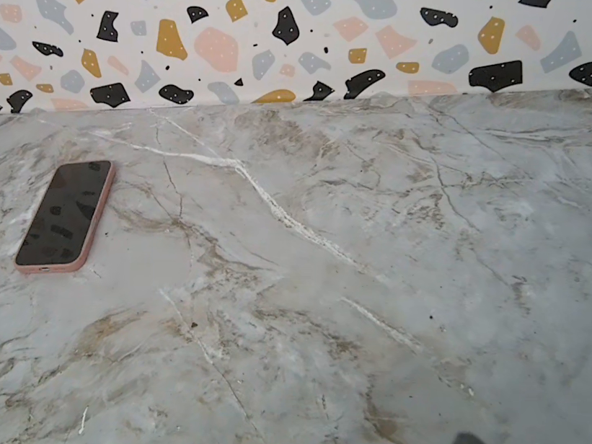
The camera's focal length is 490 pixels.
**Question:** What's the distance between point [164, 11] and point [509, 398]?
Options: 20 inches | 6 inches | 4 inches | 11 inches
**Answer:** 20 inches

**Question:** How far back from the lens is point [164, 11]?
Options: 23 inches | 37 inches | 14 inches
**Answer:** 23 inches

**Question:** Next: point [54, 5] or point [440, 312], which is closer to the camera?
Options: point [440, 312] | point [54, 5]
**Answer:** point [440, 312]

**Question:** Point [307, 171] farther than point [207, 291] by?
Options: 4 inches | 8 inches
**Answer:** 4 inches

